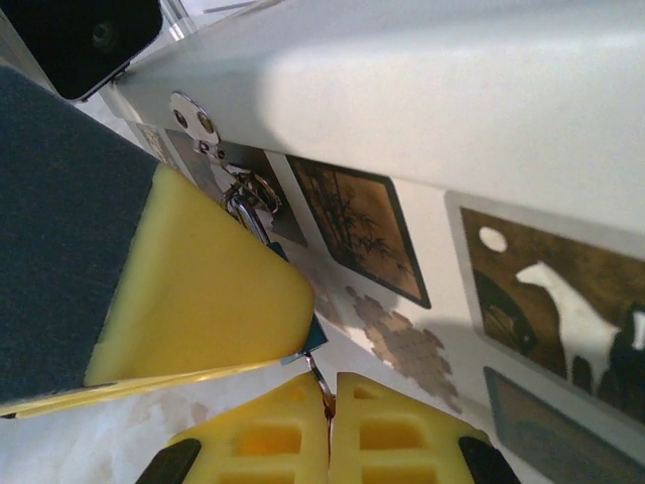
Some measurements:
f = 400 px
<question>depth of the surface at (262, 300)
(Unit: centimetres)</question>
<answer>The camera is 7.2 cm from the surface at (262, 300).</answer>
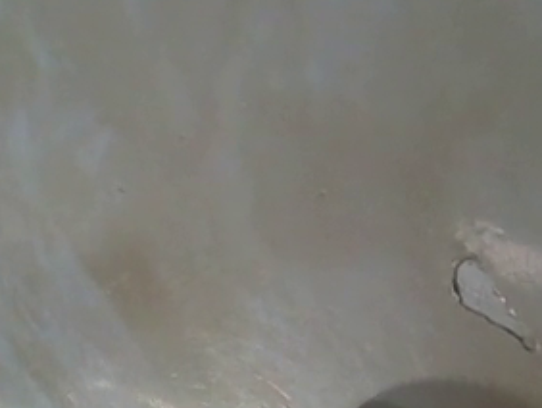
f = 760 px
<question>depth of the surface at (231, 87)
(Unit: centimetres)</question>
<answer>The camera is 10.4 cm from the surface at (231, 87).</answer>
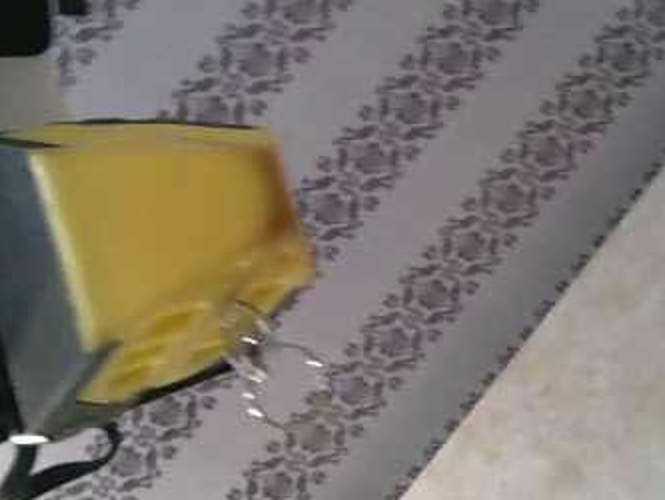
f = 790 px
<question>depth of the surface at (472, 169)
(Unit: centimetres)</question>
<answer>The camera is 74.6 cm from the surface at (472, 169).</answer>
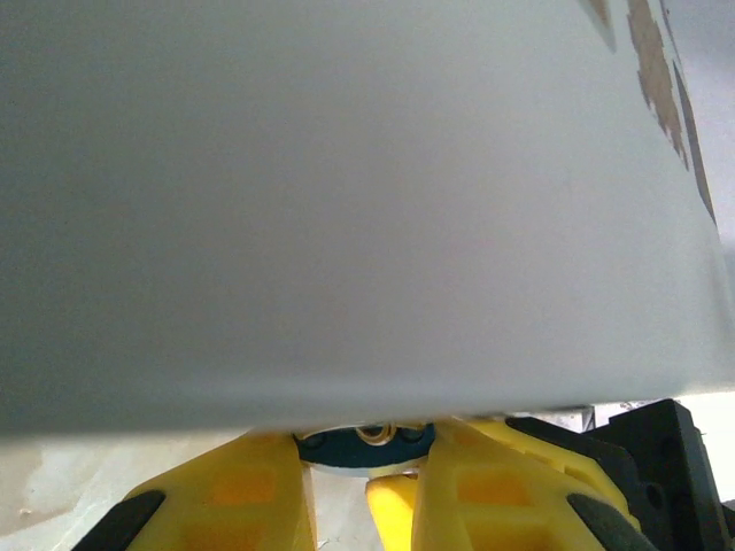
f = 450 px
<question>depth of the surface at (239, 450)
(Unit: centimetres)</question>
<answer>The camera is 7.5 cm from the surface at (239, 450).</answer>
